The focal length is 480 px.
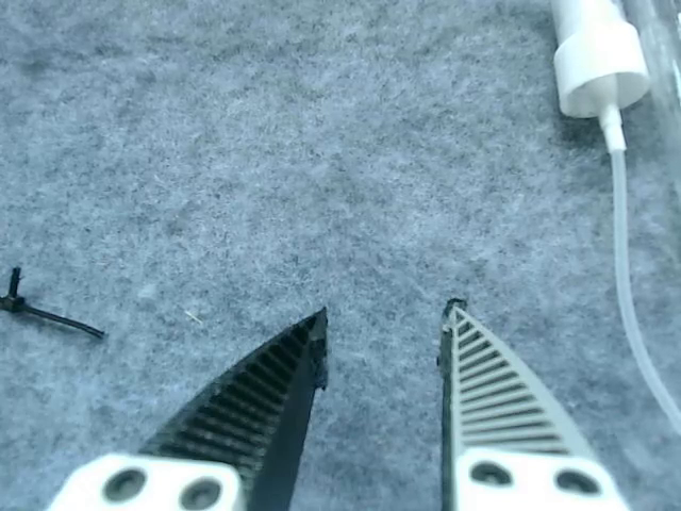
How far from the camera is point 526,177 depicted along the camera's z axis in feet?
0.46

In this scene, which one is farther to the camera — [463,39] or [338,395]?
[463,39]

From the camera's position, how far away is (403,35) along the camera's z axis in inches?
6.09

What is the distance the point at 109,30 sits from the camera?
6.55 inches

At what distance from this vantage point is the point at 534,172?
0.14m

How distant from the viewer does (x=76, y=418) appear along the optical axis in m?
0.14

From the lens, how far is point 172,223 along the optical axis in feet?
0.48

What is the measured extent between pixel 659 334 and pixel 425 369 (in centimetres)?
6.2

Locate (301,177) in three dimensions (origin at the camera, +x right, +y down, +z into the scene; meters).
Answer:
(-0.012, -0.024, 0.146)

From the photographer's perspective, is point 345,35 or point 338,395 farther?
point 345,35

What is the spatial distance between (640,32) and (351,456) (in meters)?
0.15

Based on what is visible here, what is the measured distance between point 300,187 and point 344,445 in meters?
0.07

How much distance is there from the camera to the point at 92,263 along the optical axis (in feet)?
0.48

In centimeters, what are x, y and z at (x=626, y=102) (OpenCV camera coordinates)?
(8.1, -4.3, 13.7)

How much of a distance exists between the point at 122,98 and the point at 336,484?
136mm

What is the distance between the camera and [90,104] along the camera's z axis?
15.9cm

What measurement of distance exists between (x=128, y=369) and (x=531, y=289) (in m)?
0.12

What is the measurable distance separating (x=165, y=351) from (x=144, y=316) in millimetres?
12

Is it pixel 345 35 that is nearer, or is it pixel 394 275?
pixel 394 275

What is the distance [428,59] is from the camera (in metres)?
0.15

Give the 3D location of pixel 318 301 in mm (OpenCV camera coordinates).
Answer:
(-7, 13, 136)
